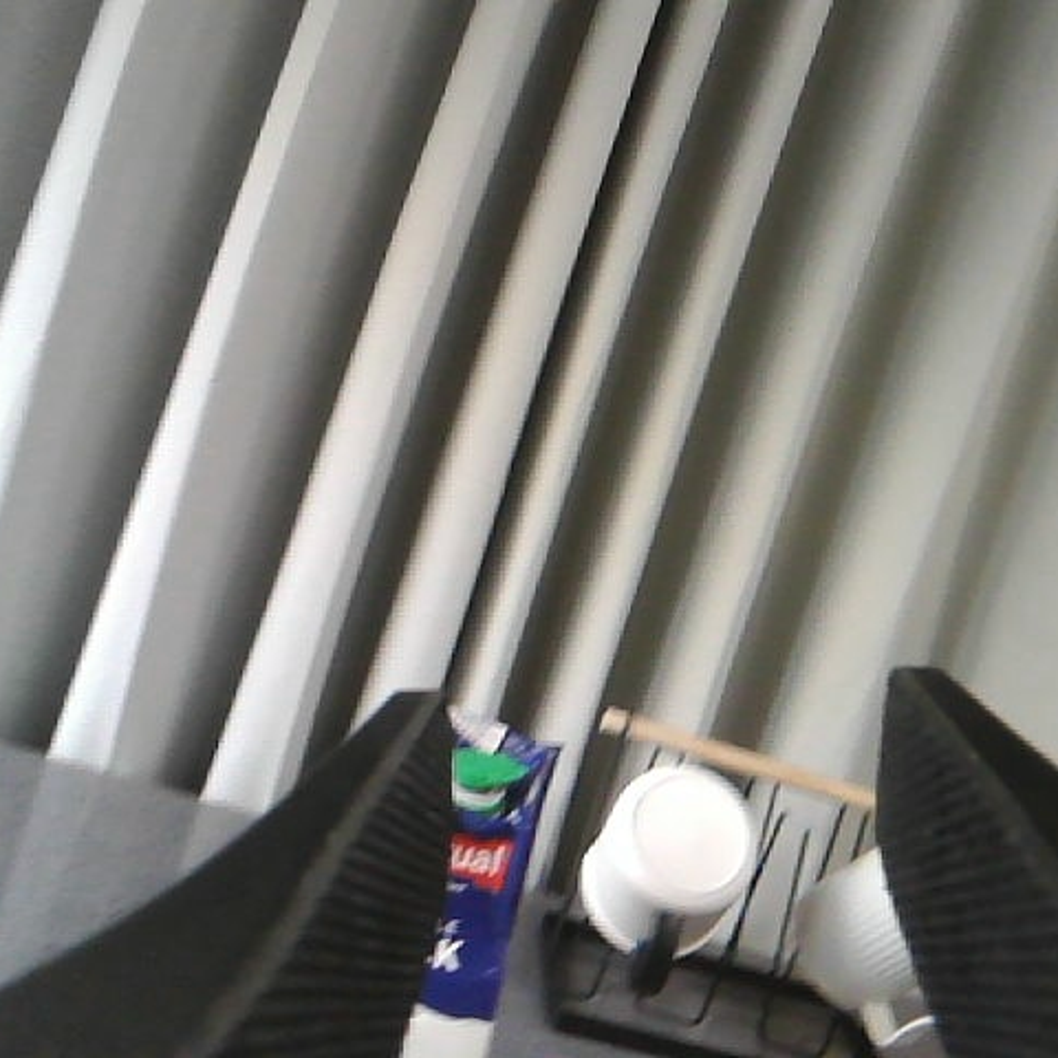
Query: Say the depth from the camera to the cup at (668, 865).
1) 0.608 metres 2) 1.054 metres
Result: 1
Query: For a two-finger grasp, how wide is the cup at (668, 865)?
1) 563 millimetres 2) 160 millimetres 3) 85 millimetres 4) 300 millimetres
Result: 3
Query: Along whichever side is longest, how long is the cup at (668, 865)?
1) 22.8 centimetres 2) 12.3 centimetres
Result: 2
